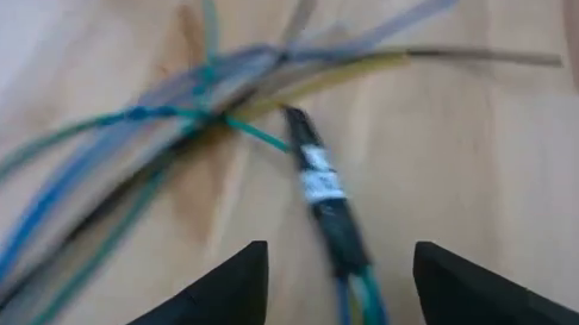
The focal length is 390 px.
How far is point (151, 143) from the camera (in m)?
0.150
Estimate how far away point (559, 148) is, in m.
0.150
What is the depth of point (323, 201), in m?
0.129
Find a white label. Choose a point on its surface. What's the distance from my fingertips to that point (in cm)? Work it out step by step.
Where the fingertips would meet: pixel (344, 258), depth: about 11.0 cm
White label: pixel (319, 181), depth: about 13.2 cm
Ahead = object depth - fingertip depth = 13.2 - 11.0 = 2.2 cm
Right of the fingertips: about -0.6 cm
Down from the fingertips: about -2.2 cm
Total distance = sqrt(ahead^2 + right^2 + down^2) = sqrt(2.2^2 + (-0.6)^2 + (-2.2)^2) = 3.2 cm
